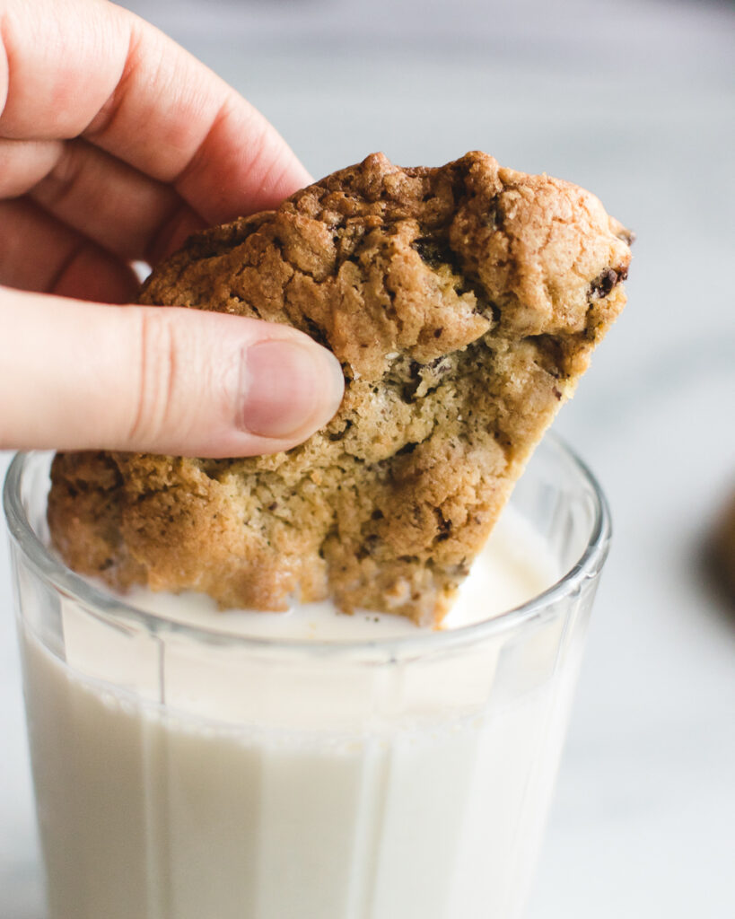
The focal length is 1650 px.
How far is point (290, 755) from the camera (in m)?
0.206
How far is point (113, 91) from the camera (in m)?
0.261
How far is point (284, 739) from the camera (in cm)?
20.5
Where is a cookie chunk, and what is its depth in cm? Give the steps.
Position in the image: (416, 391)
Edge pixels: (113, 584), (586, 194)
Apparent size = sqrt((586 - 113)^2 + (584 - 194)^2) = 613 px
Physical size ≈ 7.9 cm
Depth = focal length * physical size / apparent size = 1650 * 7.9 / 613 = 21.3 cm
